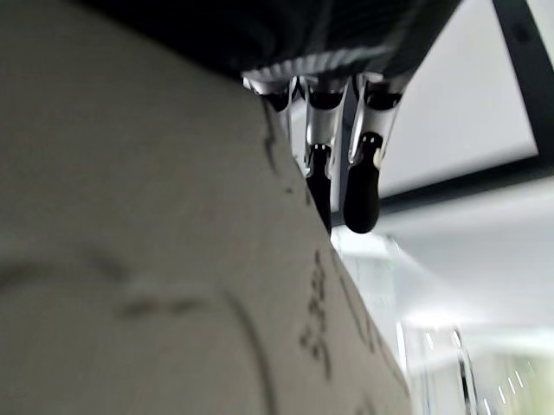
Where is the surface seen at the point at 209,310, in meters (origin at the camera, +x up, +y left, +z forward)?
(-0.025, 0.015, 0.074)

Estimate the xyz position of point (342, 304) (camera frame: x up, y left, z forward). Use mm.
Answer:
(-24, -22, 78)

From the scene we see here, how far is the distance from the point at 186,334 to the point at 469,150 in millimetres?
298

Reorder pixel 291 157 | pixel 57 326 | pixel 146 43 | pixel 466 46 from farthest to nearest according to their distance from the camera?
pixel 466 46
pixel 291 157
pixel 146 43
pixel 57 326

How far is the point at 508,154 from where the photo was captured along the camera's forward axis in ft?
0.757

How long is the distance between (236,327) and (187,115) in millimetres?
57

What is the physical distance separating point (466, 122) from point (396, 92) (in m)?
0.231

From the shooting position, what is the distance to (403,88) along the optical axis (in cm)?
9.0

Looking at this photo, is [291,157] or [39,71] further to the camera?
[291,157]

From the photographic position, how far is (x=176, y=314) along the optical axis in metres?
0.069

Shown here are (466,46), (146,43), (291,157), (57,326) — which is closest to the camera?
(57,326)

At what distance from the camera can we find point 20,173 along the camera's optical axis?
0.129 ft

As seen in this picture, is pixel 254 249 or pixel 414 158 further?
pixel 414 158

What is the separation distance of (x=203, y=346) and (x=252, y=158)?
1.92 inches

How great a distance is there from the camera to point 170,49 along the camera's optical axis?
0.063 m

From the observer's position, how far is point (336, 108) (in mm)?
129

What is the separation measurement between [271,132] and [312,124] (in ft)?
0.230

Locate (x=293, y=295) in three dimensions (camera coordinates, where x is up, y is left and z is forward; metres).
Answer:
(-0.018, -0.007, 0.066)

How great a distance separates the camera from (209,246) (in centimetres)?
6.5

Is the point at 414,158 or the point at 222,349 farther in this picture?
the point at 414,158

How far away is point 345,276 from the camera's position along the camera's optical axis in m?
0.084

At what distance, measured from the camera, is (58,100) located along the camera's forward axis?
0.045 m

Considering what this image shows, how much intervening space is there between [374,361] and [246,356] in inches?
1.63
